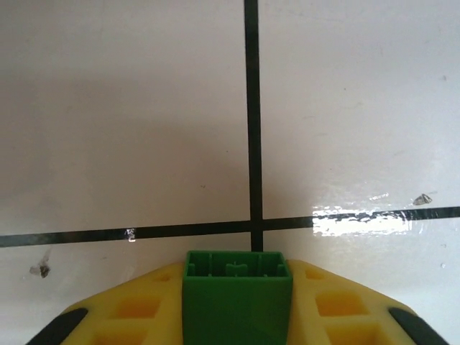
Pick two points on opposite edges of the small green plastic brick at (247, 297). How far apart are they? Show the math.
Physical size: about 2.6 cm
Edges: (182, 297), (290, 297)
Size in pixels = 290 - 182 = 108 px
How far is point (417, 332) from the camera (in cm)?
5.5
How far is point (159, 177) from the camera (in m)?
0.086
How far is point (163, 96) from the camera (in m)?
0.081
